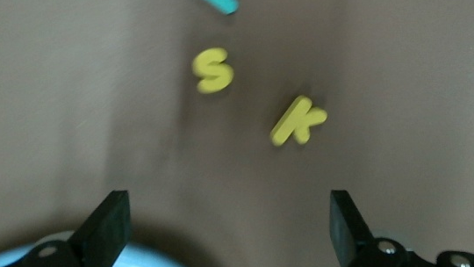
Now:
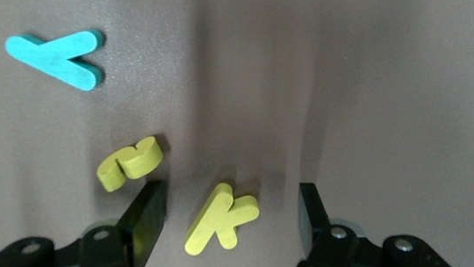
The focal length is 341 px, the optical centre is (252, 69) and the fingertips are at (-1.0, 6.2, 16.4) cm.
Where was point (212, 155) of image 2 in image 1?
[298, 74]
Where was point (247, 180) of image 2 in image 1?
[317, 96]
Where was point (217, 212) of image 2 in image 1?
[299, 114]
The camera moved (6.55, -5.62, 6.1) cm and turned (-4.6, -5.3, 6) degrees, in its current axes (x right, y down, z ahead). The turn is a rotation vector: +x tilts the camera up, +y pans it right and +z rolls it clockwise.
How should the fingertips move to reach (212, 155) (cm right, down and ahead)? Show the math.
Match in image 1: (298, 74)
Lens distortion: small
Without the rotation = (298, 74) rotated by (4.6, 5.3, -6) degrees = (330, 40)
Parallax in x = 330 - 212 = 118 px
Pixels from centre = 330 - 252 = 78 px
Depth = (focal length · move right - pixels from centre · move ahead) / parallax = (341 · 6.55 - 78 · 6.1) / 118 = (2233.55 - 475.8) / 118 = 1757.75 / 118 = 14.9 cm
Right of the camera = (x - centre x) · depth / focal length = (212 - 252) · 14.9 / 341 = -1.7 cm
Down from the camera = (y - centre y) · depth / focal length = (155 - 69) · 14.9 / 341 = 3.8 cm
From the fingertips = (right, down, depth) - fingertips = (-1.7, 3.8, 14.9) - (-1.0, 6.2, 16.4) = (-0.7, -2.4, -1.5) cm
Between the fingers? no
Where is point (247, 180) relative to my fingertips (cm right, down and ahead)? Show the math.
Match in image 1: (317, 96)
Lens distortion: small
Without the rotation = (317, 96) rotated by (4.6, 5.3, -6) degrees = (351, 60)
Parallax in y = 60 - 180 = -120 px
Pixels from centre = 60 - 69 = -9 px
Depth = (focal length · move down - pixels from centre · move ahead) / parallax = (341 · (-5.62) - (-9) · 6.1) / (-120) = (-1916.42 - (-54.9)) / (-120) = -1861.52 / (-120) = 15.5 cm
Right of the camera = (x - centre x) · depth / focal length = (247 - 252) · 15.5 / 341 = -0.2 cm
Down from the camera = (y - centre y) · depth / focal length = (180 - 69) · 15.5 / 341 = 5.0 cm
From the fingertips = (right, down, depth) - fingertips = (-0.2, 5.0, 15.5) - (-1.0, 6.2, 16.4) = (0.8, -1.2, -0.9) cm
Between the fingers? maybe
